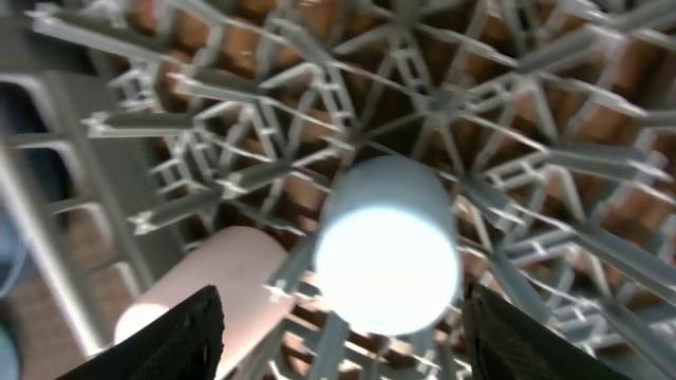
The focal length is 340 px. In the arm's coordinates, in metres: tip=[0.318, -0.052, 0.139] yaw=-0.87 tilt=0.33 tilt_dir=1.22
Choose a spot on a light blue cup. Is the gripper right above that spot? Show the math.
Light blue cup: pixel (387, 248)
Going straight down, the gripper lands at: (354, 257)
Error right in the image ~ 0.013 m
Error up in the image ~ 0.005 m
Image right, in the arm's axes = (cos(yaw), sin(yaw)) = (cos(-0.87), sin(-0.87)) = (0.645, -0.764)
Image up, in the arm's axes = (-sin(yaw), cos(yaw)) = (0.764, 0.645)
Move = error right * image right + error up * image up = 0.013 * (0.645, -0.764) + 0.005 * (0.764, 0.645) = (0.012, -0.007) m
New position = tip + move = (0.318, -0.052) + (0.012, -0.007) = (0.330, -0.059) m
Distance to move = sqrt(0.012**2 + (-0.007)**2) = 0.014 m
Lined up (within 0.02 m)? 0.014 < 0.02, so yes
